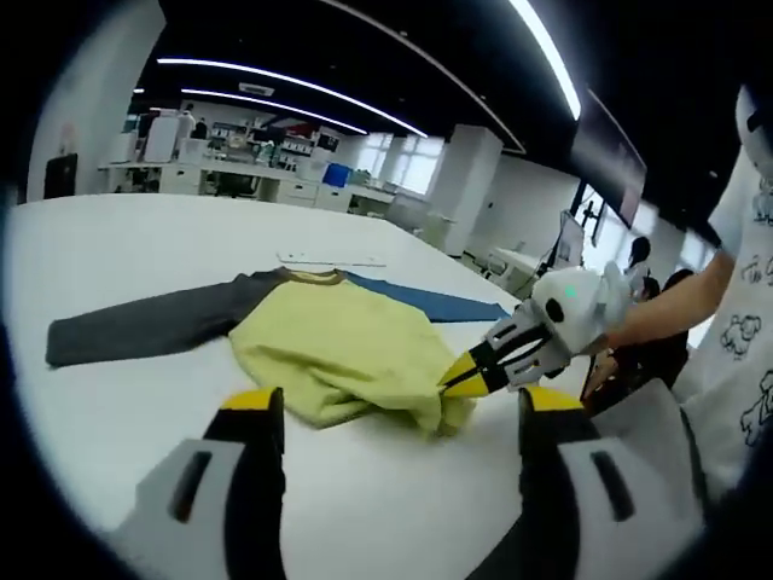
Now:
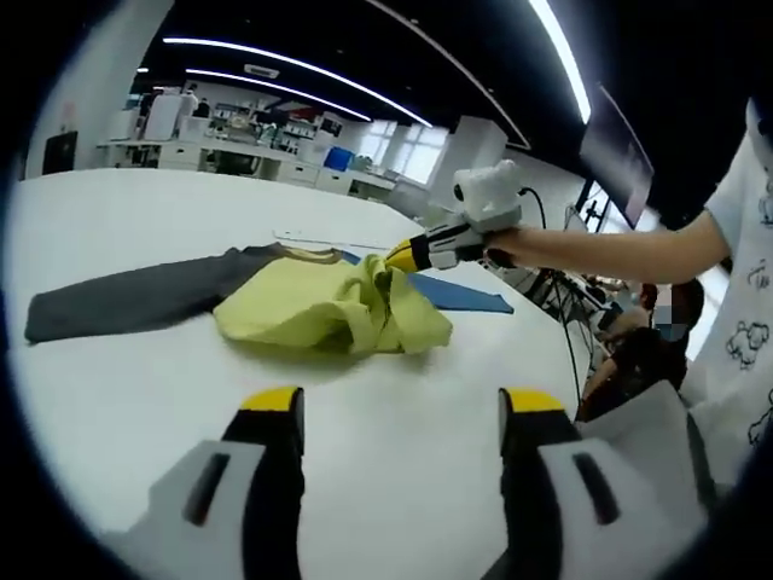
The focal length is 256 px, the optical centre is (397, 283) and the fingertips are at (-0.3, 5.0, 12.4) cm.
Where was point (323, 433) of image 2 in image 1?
[330, 457]
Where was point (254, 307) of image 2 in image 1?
[265, 331]
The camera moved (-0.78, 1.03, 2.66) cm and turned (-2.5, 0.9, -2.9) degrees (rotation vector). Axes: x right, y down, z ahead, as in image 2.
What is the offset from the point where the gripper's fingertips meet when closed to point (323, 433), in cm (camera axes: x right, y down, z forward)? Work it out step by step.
In image 1: (330, 457)
Lens distortion: too large to triangulate
Estimated depth ≈ 17.7 cm
Right of the camera ≈ -6.1 cm
Down from the camera ≈ 12.3 cm
From the fingertips = (right, down, depth) − fingertips = (-6.1, 12.3, 17.7) − (-0.3, 5.0, 12.4) = (-5.8, 7.3, 5.3) cm
Between the fingers? no
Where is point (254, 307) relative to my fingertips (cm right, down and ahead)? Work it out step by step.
In image 1: (265, 331)
Lens distortion: too large to triangulate
Estimated depth ≈ 26.4 cm
Right of the camera ≈ -16.8 cm
Down from the camera ≈ 2.9 cm
From the fingertips = (right, down, depth) − fingertips = (-16.8, 2.9, 26.4) − (-0.3, 5.0, 12.4) = (-16.5, -2.1, 14.0) cm
Between the fingers? no
